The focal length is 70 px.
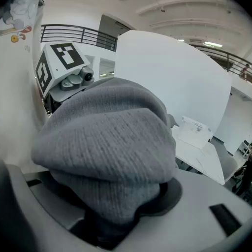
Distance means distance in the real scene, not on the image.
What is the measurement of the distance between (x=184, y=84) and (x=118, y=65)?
103.12 inches

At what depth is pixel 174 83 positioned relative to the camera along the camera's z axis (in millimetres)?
1547

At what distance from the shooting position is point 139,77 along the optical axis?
2.20 metres

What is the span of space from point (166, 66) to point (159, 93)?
0.77m

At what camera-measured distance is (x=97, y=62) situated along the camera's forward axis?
236.5 cm

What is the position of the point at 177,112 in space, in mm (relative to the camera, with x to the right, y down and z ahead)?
(1316, -342, 1690)

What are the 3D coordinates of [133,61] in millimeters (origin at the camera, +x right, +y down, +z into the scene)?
(301, -2271, 2118)

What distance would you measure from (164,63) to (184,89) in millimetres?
899

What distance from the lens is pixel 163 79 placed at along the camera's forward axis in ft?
5.56

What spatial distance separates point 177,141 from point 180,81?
1637mm

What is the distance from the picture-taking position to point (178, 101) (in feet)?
5.28

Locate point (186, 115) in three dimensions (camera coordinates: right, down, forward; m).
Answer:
(1.474, -0.266, 1.544)

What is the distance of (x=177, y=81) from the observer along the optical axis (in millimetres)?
1467

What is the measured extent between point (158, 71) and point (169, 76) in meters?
0.36

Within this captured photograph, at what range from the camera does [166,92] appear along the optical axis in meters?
1.75

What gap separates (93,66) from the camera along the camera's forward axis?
2.39m

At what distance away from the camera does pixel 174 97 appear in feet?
5.39
